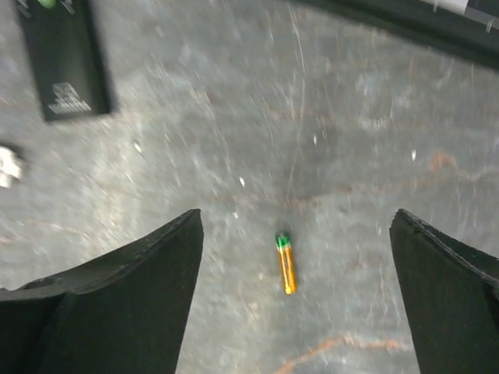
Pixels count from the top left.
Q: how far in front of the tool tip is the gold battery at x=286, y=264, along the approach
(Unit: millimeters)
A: 30
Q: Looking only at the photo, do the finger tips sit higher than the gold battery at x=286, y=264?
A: yep
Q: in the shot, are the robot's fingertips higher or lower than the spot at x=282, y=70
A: lower
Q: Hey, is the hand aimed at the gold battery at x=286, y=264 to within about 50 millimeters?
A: nope
